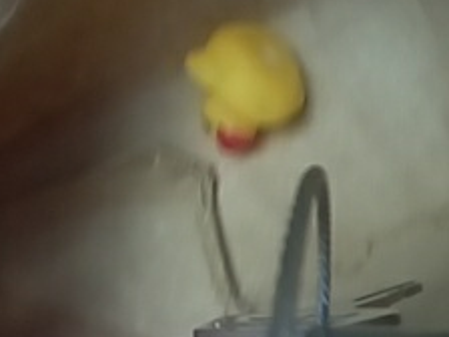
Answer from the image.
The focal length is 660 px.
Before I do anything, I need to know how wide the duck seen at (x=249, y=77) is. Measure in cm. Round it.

3

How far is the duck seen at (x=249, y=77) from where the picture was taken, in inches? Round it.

7

